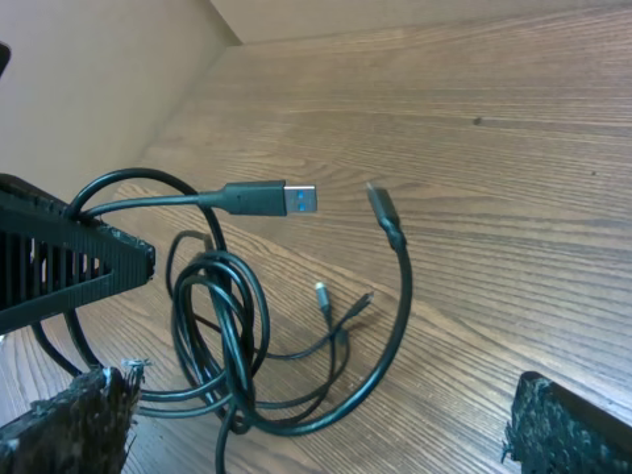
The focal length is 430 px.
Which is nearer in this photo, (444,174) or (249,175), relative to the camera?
(444,174)

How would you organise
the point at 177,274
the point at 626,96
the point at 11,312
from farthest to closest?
the point at 177,274, the point at 626,96, the point at 11,312

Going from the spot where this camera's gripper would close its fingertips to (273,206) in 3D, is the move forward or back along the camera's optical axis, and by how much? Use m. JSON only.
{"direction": "forward", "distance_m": 0.081}

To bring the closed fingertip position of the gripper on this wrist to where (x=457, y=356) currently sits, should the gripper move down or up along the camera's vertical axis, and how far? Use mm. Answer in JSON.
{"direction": "down", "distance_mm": 61}

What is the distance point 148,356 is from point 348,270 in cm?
29.4

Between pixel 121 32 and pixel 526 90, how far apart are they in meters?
0.750

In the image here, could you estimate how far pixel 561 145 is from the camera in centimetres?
38.2

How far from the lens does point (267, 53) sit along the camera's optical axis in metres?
0.828

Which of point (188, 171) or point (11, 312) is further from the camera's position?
point (188, 171)

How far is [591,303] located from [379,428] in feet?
0.616

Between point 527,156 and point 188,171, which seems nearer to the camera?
point 527,156

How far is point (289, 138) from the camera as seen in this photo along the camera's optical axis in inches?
24.81

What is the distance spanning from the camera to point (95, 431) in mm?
80

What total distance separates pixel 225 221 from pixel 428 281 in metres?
0.325

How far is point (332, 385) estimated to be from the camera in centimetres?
38.6

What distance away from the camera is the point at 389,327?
0.385 metres

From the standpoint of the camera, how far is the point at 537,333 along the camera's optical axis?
1.031ft

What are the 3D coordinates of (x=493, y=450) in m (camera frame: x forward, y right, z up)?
(0.292, 0.123, -0.149)

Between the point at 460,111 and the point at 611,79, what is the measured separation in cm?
14.4

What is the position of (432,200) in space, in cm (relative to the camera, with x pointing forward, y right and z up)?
(43.0, 11.9, 3.7)

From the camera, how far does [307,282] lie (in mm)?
465

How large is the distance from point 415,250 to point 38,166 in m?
0.713

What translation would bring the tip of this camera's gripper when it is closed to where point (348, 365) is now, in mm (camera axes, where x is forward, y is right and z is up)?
(292, 27, -82)

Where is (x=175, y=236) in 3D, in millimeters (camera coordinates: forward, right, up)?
(652, -212, 1)

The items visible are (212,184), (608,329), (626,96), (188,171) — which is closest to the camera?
(608,329)

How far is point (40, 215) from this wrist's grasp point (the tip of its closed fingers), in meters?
0.145

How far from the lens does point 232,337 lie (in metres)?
0.187
